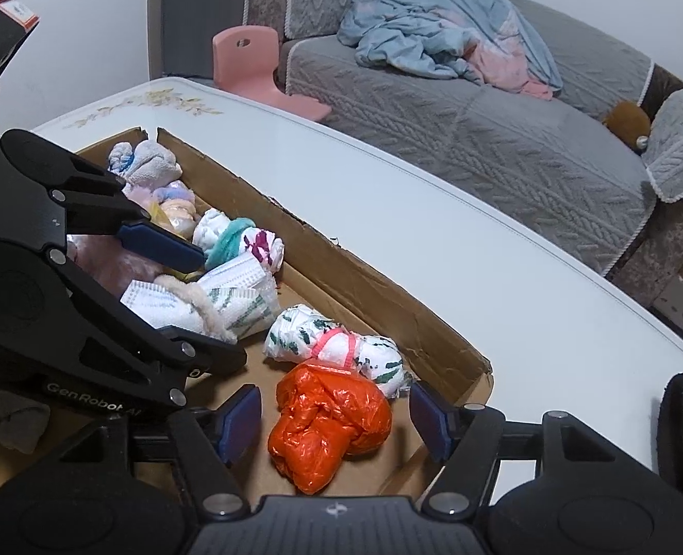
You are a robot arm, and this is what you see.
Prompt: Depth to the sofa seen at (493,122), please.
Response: 89.2 cm.

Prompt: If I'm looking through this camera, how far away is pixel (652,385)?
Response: 22.8 cm.

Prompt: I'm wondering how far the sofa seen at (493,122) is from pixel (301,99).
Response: 59.5 cm.

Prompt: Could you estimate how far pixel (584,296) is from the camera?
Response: 28.8 cm.

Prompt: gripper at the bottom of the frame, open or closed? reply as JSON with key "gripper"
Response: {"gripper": "open"}

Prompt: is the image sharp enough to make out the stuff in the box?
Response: Yes, the items in the box are reasonably sharp and evenly lit.

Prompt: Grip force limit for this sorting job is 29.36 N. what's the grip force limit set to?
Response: 29.36 N

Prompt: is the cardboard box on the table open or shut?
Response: It's open at the top, with the bundles inside visible.

